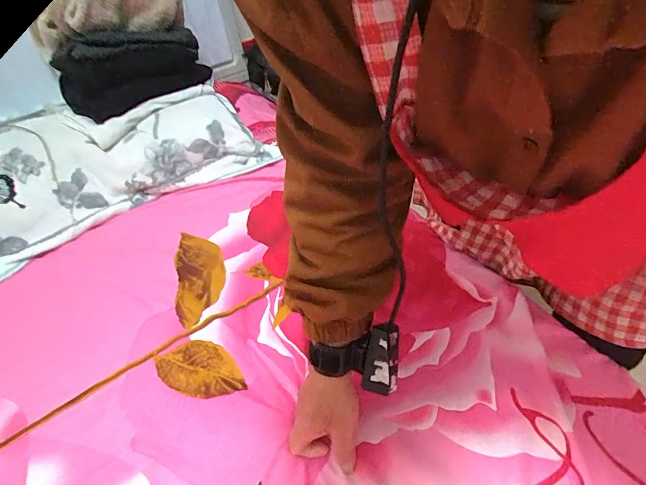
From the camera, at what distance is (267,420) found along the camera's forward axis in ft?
1.604

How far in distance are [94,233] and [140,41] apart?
388 millimetres

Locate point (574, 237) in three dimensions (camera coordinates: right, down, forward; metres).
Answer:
(0.178, -0.004, 0.275)

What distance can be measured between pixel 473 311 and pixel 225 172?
1.787 feet

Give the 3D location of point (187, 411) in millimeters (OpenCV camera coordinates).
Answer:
(-177, 219, 506)

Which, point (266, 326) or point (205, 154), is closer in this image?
point (266, 326)

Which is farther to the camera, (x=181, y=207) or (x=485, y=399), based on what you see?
(x=181, y=207)

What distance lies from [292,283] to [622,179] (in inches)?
11.10

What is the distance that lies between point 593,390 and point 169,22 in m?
0.977

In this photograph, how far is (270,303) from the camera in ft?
1.948

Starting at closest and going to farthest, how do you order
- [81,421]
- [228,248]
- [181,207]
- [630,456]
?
[630,456] < [81,421] < [228,248] < [181,207]

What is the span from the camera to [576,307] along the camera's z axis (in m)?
0.563

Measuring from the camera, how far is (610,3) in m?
0.160

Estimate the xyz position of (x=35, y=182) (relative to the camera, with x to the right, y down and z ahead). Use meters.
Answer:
(-0.510, -0.106, 0.688)

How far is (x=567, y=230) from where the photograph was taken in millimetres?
274

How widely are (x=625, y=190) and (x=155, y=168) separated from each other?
740 mm

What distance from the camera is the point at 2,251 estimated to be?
2.211ft

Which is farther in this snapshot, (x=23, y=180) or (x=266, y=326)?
(x=23, y=180)

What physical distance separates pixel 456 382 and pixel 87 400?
18.98 inches

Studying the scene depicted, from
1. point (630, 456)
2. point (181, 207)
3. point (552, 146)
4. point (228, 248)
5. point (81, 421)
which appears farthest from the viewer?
point (181, 207)

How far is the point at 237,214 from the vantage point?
0.732 m

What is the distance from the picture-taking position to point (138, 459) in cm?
47.0

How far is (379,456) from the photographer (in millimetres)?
446
